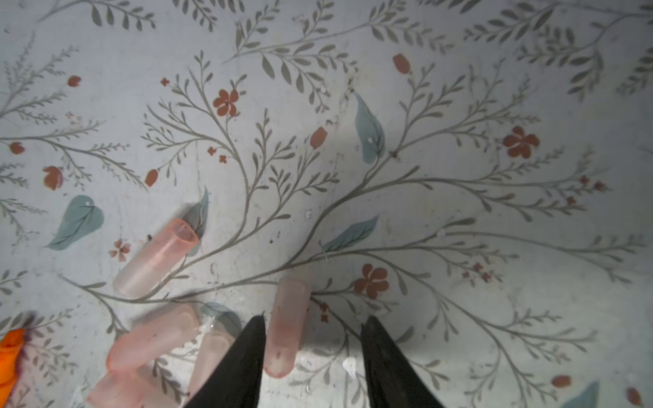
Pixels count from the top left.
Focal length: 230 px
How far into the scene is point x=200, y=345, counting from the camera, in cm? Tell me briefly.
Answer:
In this image, the depth of point x=200, y=345 is roughly 10.6 cm.
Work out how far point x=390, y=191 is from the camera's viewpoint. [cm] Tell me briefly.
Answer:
In camera coordinates, point x=390, y=191 has a depth of 10.7 cm.
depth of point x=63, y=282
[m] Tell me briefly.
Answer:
The camera sees point x=63, y=282 at a depth of 0.116 m.
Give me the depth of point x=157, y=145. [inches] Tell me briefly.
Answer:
The distance between the lens and point x=157, y=145 is 4.4 in.
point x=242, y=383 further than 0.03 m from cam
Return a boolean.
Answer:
True
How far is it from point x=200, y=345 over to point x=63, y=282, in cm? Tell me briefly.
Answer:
Straight-line distance, point x=200, y=345 to point x=63, y=282: 7.9 cm.
